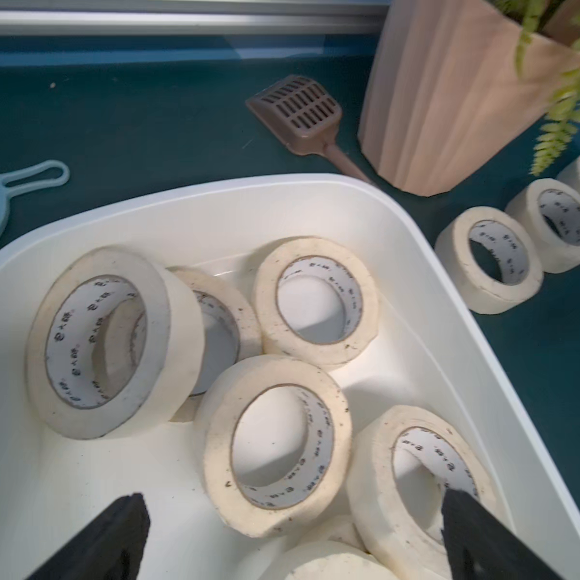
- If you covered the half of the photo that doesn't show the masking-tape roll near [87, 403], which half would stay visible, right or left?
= left
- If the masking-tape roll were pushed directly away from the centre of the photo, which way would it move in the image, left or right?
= left
